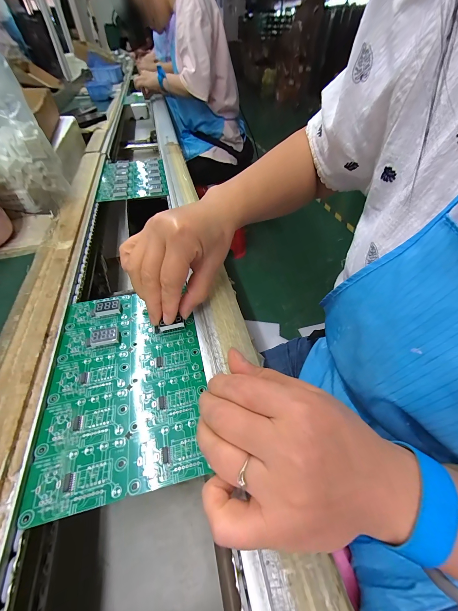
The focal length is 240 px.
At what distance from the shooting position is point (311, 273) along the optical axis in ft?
4.84

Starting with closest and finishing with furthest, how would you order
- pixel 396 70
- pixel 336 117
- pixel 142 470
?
pixel 142 470 < pixel 396 70 < pixel 336 117

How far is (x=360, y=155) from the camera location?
236mm

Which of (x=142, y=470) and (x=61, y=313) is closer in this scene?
(x=142, y=470)

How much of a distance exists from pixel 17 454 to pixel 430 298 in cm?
30.1

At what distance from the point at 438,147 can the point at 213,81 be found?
3.657 ft

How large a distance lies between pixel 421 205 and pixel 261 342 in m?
0.99

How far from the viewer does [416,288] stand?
0.17 m

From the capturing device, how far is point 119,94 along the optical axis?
3.640ft

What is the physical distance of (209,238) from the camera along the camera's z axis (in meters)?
0.21

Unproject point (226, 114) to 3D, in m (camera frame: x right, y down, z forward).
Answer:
(-0.011, -0.859, 1.069)

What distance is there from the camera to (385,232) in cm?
20.3

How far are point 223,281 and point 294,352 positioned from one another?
221 mm

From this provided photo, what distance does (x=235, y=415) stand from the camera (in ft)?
0.44

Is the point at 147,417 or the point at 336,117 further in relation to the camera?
the point at 336,117

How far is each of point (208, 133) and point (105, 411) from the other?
127.7 cm

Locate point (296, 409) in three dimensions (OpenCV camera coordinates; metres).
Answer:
(0.035, 0.054, 0.124)

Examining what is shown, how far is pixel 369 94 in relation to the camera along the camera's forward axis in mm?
206

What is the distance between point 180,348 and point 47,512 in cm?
13.3

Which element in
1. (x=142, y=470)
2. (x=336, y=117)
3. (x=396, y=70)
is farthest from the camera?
(x=336, y=117)

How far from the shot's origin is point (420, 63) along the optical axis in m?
0.17

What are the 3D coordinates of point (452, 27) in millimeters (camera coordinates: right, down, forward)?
(145, -180, 154)

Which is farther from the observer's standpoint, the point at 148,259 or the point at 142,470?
the point at 148,259
